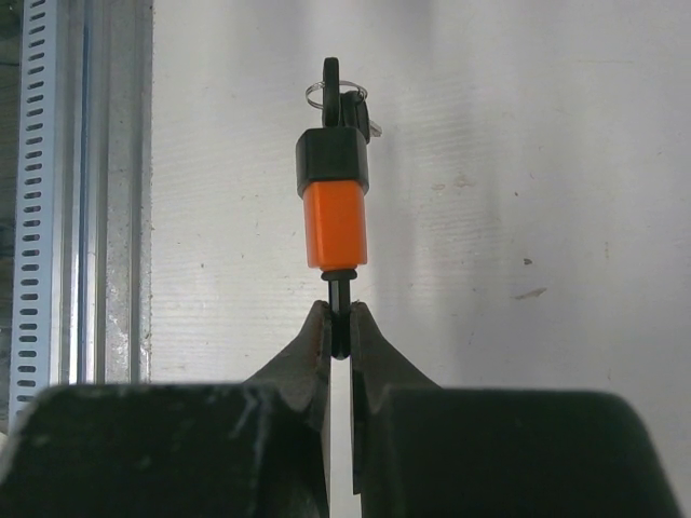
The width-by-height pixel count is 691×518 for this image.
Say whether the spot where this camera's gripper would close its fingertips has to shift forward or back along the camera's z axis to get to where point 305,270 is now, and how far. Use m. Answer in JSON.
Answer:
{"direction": "forward", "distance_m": 0.097}

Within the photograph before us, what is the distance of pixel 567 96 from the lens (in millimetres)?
212

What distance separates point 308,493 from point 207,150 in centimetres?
24.9

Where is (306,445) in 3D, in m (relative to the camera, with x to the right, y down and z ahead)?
(-0.005, 0.022, 0.051)

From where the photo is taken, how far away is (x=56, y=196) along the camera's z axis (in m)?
0.309

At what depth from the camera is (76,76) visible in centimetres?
31.2

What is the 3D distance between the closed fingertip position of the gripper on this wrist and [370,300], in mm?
86

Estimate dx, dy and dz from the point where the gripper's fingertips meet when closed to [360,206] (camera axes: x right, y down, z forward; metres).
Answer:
(0.005, -0.034, -0.022)

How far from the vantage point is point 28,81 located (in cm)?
32.6

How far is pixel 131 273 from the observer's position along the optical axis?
286 millimetres

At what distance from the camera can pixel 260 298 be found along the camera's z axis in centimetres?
25.3

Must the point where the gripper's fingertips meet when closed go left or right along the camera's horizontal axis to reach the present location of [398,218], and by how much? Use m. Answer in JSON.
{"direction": "right", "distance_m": 0.030}

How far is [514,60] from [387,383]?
0.684 ft

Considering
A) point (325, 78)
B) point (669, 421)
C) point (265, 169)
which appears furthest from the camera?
point (265, 169)

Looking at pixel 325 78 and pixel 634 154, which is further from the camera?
pixel 634 154

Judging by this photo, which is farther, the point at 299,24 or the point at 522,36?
the point at 299,24

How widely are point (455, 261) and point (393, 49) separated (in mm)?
127

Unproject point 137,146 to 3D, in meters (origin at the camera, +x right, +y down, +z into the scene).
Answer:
(-0.146, -0.081, 0.291)

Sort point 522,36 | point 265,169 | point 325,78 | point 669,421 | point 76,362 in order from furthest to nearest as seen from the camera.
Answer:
point 76,362 > point 265,169 > point 522,36 > point 669,421 > point 325,78

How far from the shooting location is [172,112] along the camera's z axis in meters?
0.281

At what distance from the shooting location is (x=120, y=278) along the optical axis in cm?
28.9

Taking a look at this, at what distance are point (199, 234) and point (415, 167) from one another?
0.142 meters

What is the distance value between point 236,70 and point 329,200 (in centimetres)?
19.1

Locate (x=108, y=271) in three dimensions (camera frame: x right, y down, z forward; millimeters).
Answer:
(-167, 7, 292)

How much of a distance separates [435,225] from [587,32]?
0.123 m

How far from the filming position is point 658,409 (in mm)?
192

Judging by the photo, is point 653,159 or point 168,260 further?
point 168,260
